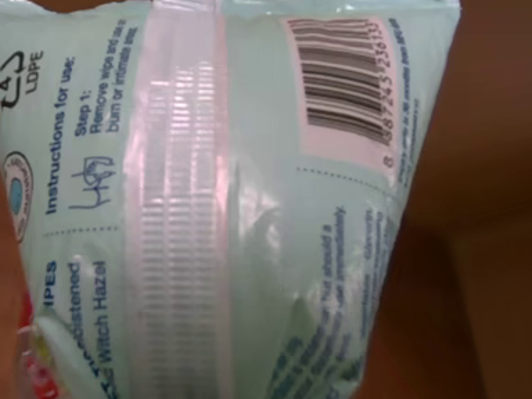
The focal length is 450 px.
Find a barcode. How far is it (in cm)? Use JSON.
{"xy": [348, 74], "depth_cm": 7.2}
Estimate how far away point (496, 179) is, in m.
0.755
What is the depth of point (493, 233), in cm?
87.2
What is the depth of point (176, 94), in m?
0.070
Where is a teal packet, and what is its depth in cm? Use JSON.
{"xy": [209, 111], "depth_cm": 6.9}
